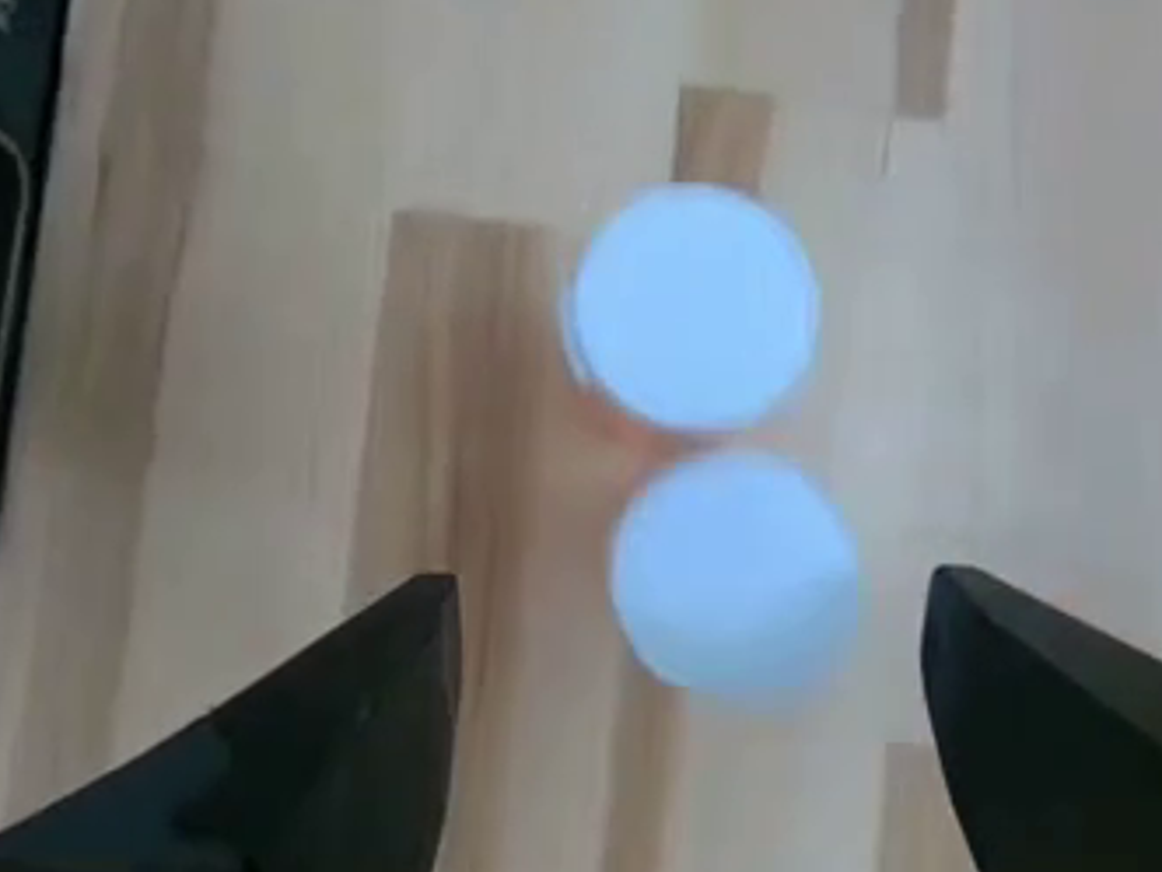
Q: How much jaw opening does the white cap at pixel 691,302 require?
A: about 2.6 centimeters
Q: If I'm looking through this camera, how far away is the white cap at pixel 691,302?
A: about 11.9 centimeters
